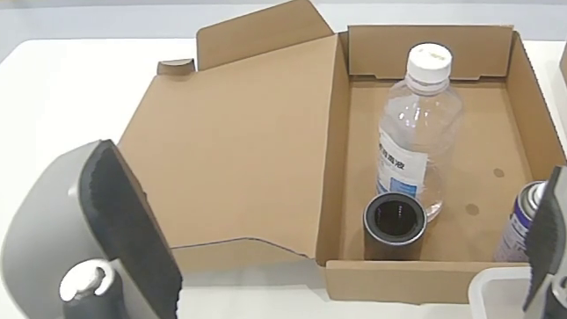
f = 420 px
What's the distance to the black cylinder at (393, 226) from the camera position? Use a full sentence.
From where the picture was taken, the black cylinder at (393, 226) is about 351 mm away.
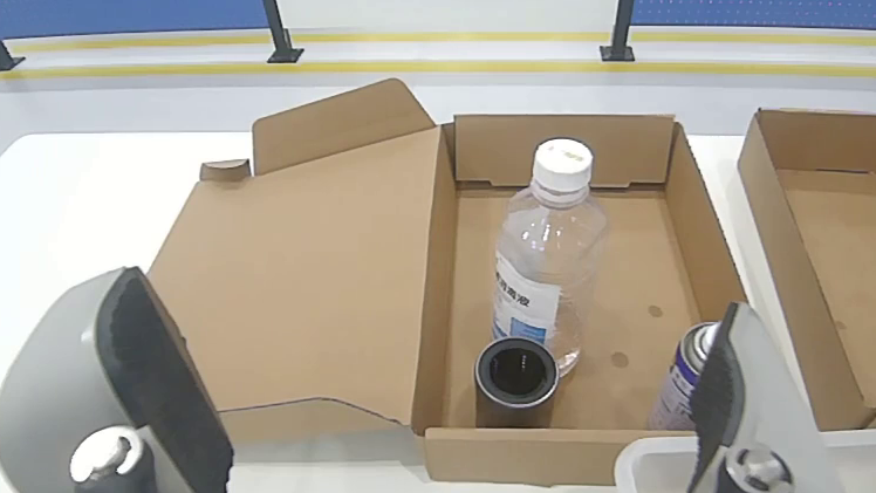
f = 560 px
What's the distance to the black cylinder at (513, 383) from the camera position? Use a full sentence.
From where the picture was taken, the black cylinder at (513, 383) is about 353 mm away.
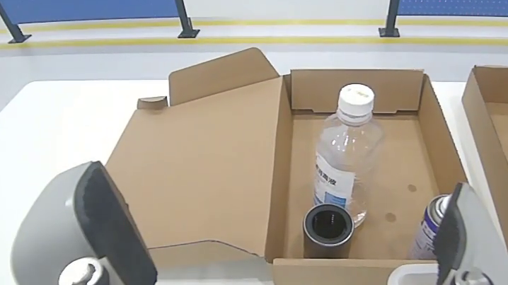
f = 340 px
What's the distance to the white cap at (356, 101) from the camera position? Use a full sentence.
From where the picture was taken, the white cap at (356, 101) is about 286 mm away.
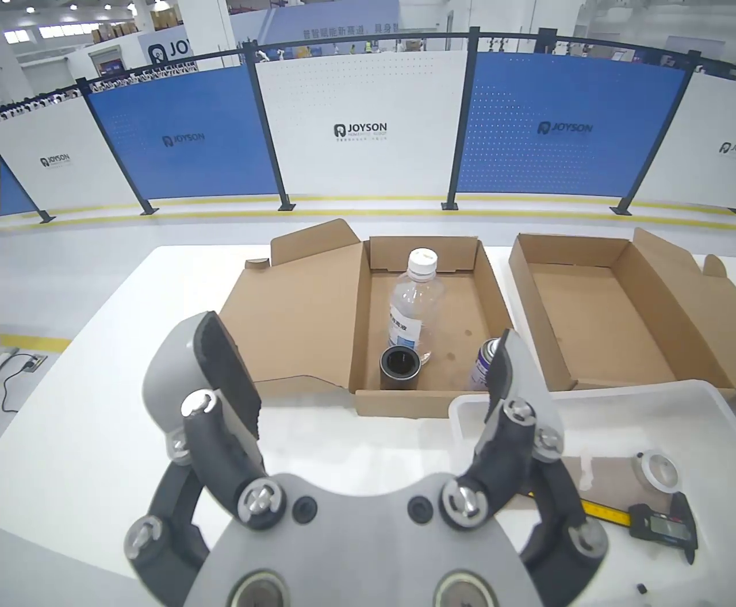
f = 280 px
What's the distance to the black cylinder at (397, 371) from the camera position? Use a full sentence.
From where the picture was taken, the black cylinder at (397, 371) is about 352 mm away.
